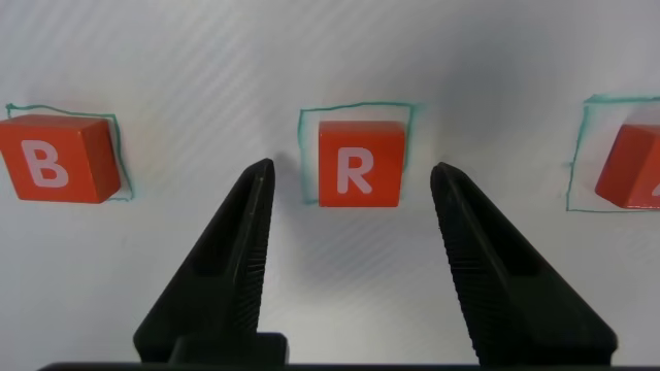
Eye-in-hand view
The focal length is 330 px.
Can you tell how far the spot at (224, 177) is from the camera, in metres? Digits only. Answer: 0.134
Does the gap between the lens and the spot at (447, 214) exceed 0.06 meters? Answer: yes
The spot at (224, 177) to the spot at (447, 214), how far, in metres? Digits only. Answer: 0.086
How far into the scene is the spot at (374, 212), counting from the camera, in metres? Digits only. Answer: 0.141
